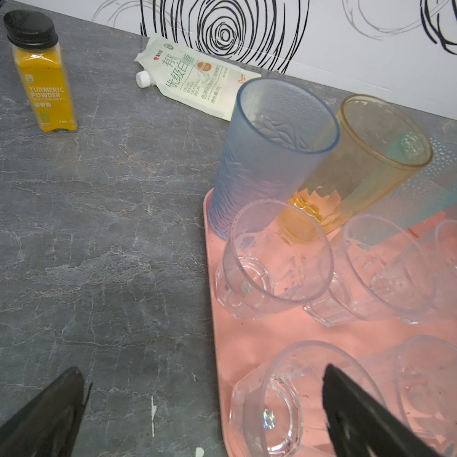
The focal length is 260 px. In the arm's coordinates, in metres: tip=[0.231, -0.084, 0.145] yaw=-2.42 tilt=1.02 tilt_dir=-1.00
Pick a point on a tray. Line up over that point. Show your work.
Tray: pixel (248, 341)
Going straight down, the gripper lands at: (163, 388)
Error right in the image: about 0.078 m
Error up in the image: about 0.036 m
Image right, in the arm's axes = (cos(yaw), sin(yaw)) = (cos(-2.42), sin(-2.42)) = (-0.751, -0.661)
Image up, in the arm's axes = (-sin(yaw), cos(yaw)) = (0.661, -0.751)
Move = error right * image right + error up * image up = 0.078 * (-0.751, -0.661) + 0.036 * (0.661, -0.751) = (-0.035, -0.079) m
Goal = tip + move = (0.231, -0.084) + (-0.035, -0.079) = (0.196, -0.163) m
Length of the move = sqrt((-0.035)^2 + (-0.079)^2) = 0.086 m
Lined up before the move (within 0.02 m)? 0.086 >= 0.02, so no
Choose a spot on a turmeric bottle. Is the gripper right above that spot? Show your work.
Turmeric bottle: pixel (29, 26)
Going straight down, the gripper lands at: (163, 388)
Error right in the image: about -0.153 m
Error up in the image: about 0.276 m
Image right, in the arm's axes = (cos(yaw), sin(yaw)) = (cos(-2.42), sin(-2.42)) = (-0.751, -0.661)
Image up, in the arm's axes = (-sin(yaw), cos(yaw)) = (0.661, -0.751)
Move = error right * image right + error up * image up = -0.153 * (-0.751, -0.661) + 0.276 * (0.661, -0.751) = (0.297, -0.106) m
Goal = tip + move = (0.231, -0.084) + (0.297, -0.106) = (0.528, -0.190) m
Length of the move = sqrt(0.297^2 + (-0.106)^2) = 0.315 m
Lined up (within 0.02 m)? 0.315 >= 0.02, so no
